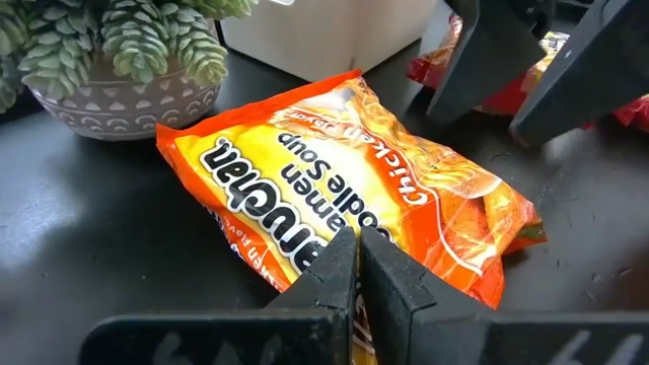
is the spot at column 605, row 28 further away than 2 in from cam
yes

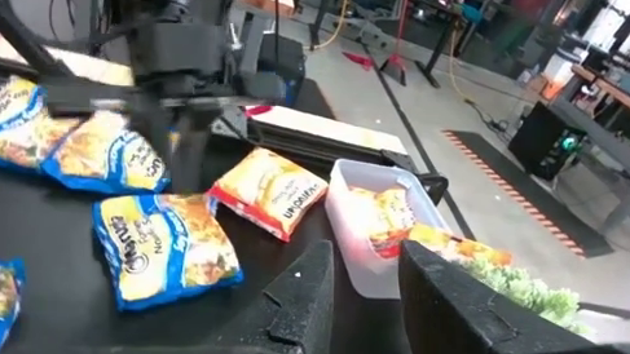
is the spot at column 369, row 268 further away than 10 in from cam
yes

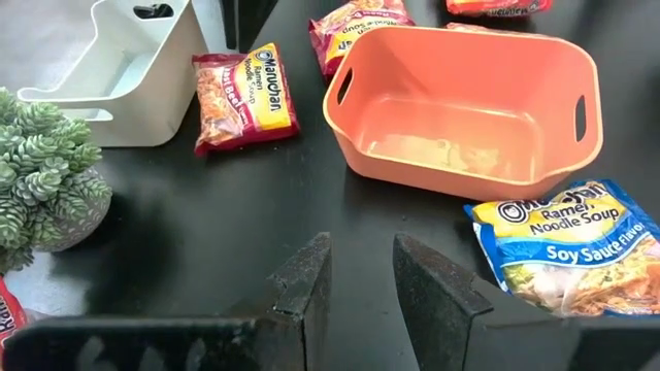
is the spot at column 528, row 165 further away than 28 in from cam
no

